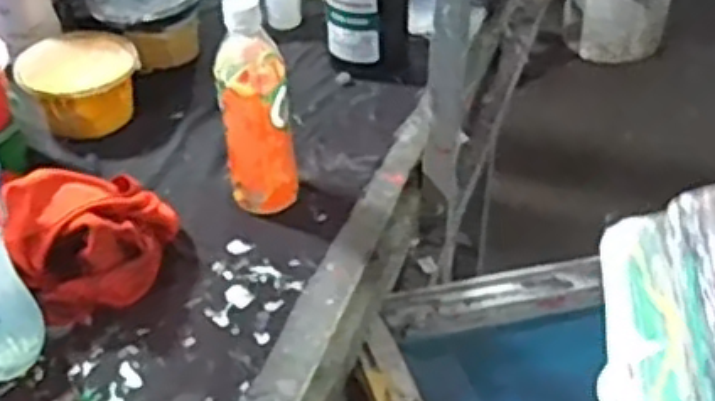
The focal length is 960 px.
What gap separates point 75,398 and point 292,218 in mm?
279

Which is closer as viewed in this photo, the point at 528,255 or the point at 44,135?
the point at 44,135

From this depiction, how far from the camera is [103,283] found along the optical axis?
811 mm

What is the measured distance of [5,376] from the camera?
770mm

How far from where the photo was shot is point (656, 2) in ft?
8.920

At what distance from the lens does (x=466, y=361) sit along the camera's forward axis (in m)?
0.956

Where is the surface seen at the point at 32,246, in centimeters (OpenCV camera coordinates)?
(-26.7, 3.8, 78.7)

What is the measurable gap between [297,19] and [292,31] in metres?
0.016

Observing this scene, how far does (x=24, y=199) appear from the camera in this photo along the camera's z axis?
78.1cm

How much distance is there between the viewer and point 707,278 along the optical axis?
1.123ft

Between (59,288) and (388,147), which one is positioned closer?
(59,288)

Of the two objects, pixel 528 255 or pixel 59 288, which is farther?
pixel 528 255

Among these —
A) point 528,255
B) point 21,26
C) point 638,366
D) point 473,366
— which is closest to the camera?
point 638,366

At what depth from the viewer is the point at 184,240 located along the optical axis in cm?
90.4

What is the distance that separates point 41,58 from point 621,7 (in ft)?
6.825

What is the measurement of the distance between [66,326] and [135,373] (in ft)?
0.279

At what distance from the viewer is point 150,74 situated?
3.585 ft

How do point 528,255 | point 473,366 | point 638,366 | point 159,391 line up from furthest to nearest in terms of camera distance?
point 528,255 → point 473,366 → point 159,391 → point 638,366

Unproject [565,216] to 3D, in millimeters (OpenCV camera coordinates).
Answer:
(461, 35, 2152)

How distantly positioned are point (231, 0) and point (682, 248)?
0.549m

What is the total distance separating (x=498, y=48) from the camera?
4.495 ft

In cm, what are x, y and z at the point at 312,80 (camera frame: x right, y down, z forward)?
(-5.3, -14.2, 113.3)

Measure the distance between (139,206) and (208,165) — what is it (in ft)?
0.593
